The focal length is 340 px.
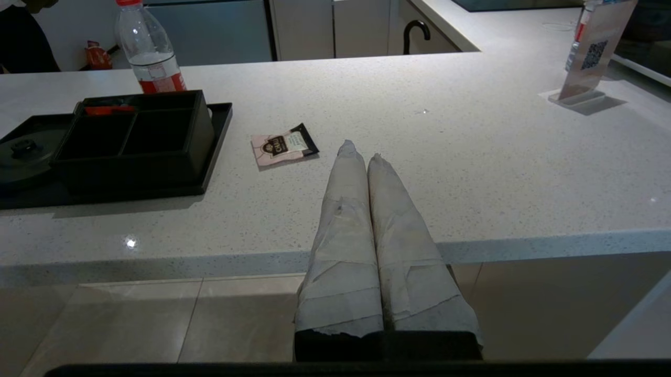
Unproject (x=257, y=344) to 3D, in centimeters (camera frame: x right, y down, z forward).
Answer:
(-28.5, 56.3, 122.2)

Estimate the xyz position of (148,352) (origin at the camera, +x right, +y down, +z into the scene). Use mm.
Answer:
(-676, 588, 1208)

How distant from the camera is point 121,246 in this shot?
0.378 m

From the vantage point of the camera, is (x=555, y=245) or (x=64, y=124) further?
(x=64, y=124)

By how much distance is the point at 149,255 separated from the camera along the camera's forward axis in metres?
0.364

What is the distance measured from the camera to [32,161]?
48.3 centimetres

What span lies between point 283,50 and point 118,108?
70.42 inches

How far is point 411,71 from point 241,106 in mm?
377

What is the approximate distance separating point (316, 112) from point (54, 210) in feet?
1.332

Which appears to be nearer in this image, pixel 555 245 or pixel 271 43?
pixel 555 245

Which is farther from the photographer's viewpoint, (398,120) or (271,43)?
(271,43)

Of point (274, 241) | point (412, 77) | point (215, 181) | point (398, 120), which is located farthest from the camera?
point (412, 77)

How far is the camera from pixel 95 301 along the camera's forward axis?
1370mm

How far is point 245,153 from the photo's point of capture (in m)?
0.515

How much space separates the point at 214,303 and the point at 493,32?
1.360 metres

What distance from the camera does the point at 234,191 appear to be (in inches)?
17.52

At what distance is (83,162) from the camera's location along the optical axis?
40.1 cm

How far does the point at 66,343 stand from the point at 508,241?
5.133ft

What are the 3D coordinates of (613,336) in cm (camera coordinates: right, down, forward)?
(49.4, 26.3, 59.5)

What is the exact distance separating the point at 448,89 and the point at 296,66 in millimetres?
349

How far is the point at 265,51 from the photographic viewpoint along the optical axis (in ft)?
6.655

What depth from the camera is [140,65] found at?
0.488 m

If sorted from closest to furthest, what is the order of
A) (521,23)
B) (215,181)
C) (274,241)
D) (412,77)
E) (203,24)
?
(274,241) < (215,181) < (412,77) < (521,23) < (203,24)
